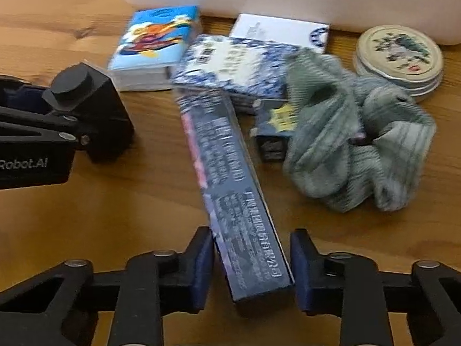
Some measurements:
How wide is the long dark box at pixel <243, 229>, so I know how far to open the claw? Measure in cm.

2.2

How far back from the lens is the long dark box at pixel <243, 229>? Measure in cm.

14.0

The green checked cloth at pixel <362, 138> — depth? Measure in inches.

6.3

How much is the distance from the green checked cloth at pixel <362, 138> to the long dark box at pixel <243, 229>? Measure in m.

0.062

